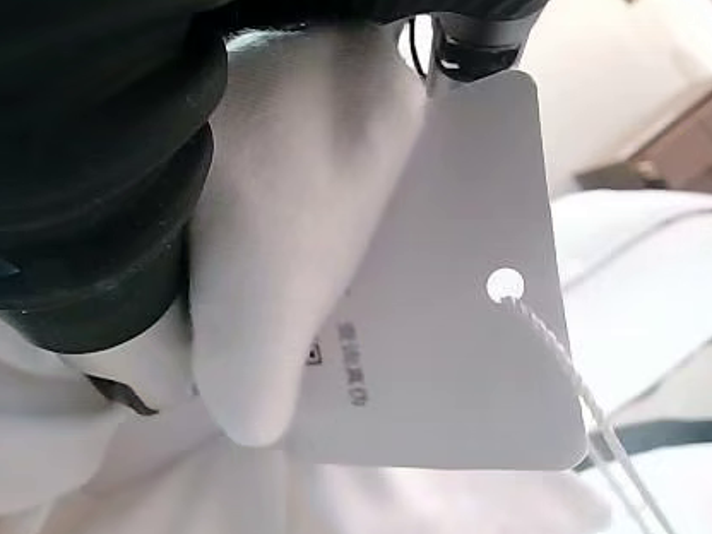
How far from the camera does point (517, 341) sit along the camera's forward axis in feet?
0.375

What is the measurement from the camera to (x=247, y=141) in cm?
7.9

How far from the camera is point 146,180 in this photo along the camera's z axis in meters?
0.063

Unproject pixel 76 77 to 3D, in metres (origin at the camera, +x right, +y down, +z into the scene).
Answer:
(-0.027, -0.018, 0.051)

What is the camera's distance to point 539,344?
0.115 metres

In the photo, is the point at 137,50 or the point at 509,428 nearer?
the point at 137,50

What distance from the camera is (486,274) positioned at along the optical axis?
114mm

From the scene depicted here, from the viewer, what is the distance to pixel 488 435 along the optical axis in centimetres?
11.5

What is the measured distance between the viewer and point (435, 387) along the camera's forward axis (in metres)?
0.115

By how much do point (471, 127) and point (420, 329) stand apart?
40mm

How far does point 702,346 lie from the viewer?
0.657 m

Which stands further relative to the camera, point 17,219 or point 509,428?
point 509,428

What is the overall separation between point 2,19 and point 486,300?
0.305ft

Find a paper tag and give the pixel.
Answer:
[454, 296]

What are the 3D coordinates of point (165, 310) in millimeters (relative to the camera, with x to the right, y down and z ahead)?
(-27, 6, 75)

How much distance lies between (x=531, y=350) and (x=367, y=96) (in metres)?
0.059

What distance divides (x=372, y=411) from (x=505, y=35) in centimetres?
7.6
